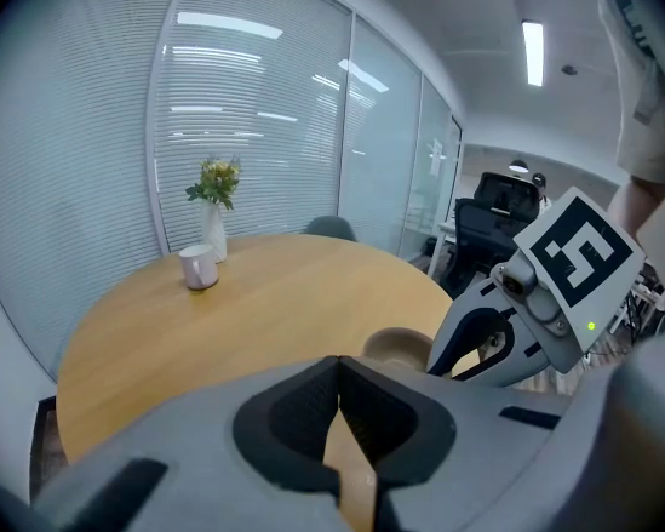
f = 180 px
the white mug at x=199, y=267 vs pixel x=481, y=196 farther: pixel x=481, y=196
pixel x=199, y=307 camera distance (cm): 34.5
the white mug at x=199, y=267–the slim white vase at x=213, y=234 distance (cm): 17.4
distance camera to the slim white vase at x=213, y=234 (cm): 50.9
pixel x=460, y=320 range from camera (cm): 15.0
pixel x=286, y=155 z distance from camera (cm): 91.2
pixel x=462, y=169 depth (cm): 290.0
